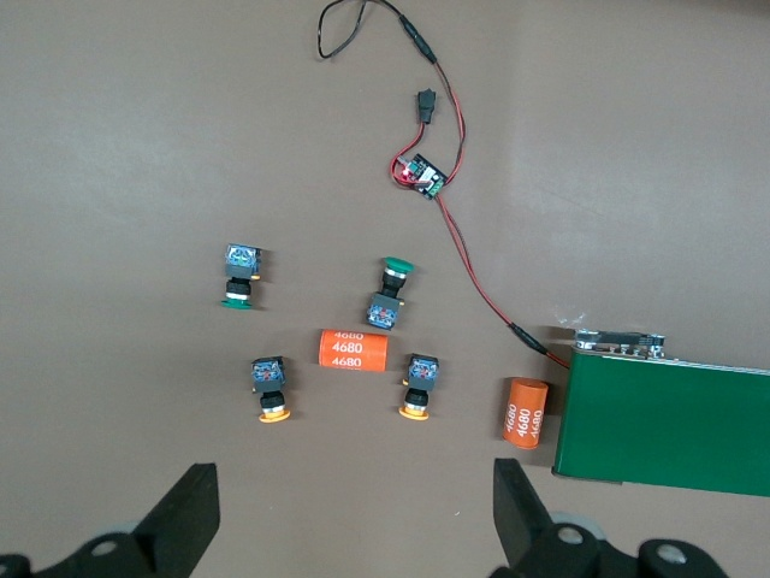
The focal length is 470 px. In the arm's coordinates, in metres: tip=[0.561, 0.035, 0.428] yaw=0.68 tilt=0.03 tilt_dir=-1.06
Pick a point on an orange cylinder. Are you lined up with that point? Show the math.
Orange cylinder: at (345, 349)
Going straight down, the gripper lands at: (382, 304)
Error right in the image ≈ -0.045 m
Error up in the image ≈ -0.052 m
Image right, in the arm's axes = (cos(yaw), sin(yaw)) = (cos(0.68), sin(0.68)) = (0.778, 0.629)
Image up, in the arm's axes = (-sin(yaw), cos(yaw)) = (-0.629, 0.778)
Move = error right × image right + error up × image up = -0.045 × (0.778, 0.629) + (-0.052) × (-0.629, 0.778) = (-0.002, -0.069) m
Goal = tip + move = (0.561, 0.035) + (-0.002, -0.069) = (0.559, -0.034) m
Distance to move = √((-0.002)² + (-0.069)²) = 0.069 m
Lined up (within 0.02 m)? 0.069 ≥ 0.02, so no
